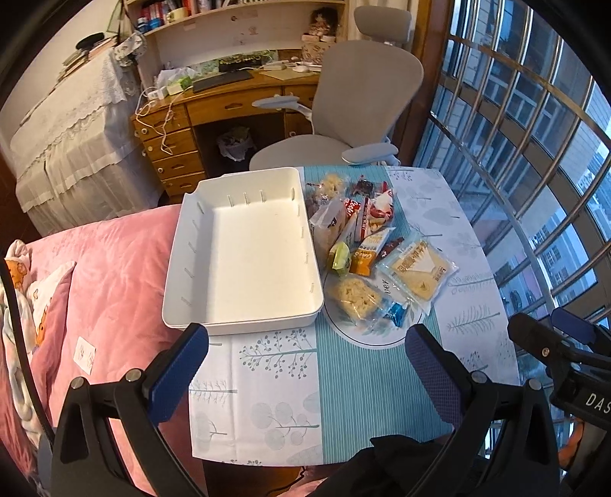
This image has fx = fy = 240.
closer to camera (the wooden desk at (229, 103) vs the round rice cake at (353, 294)) ... round rice cake
more remote of the table at (458, 229) and the teal striped runner at (355, 382) ... table
camera depth of the pink bed at (115, 268) (centimeters) ... 59.4
